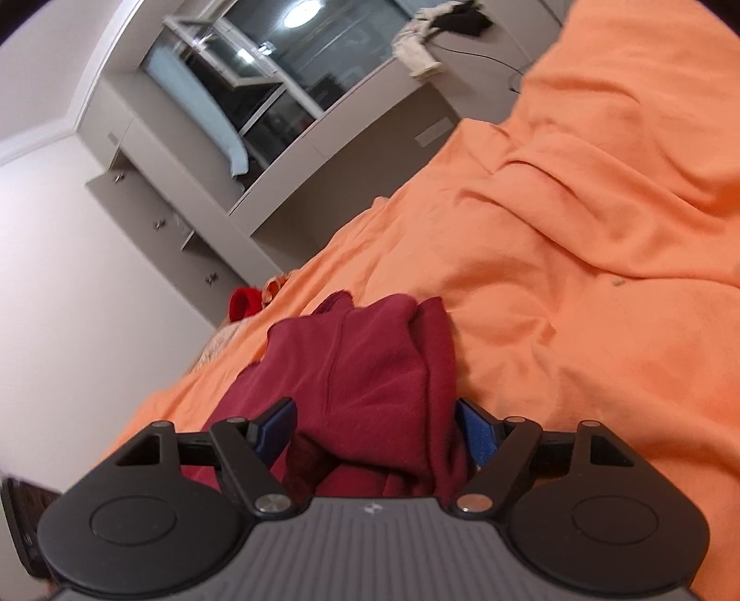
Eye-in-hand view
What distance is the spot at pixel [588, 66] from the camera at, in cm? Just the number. 19.0
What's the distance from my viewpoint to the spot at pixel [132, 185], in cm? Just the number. 193.0
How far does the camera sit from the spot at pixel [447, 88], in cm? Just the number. 130.0
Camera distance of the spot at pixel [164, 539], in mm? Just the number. 43
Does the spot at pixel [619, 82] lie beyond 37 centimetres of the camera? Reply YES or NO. NO
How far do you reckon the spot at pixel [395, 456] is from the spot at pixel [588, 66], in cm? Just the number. 33.4
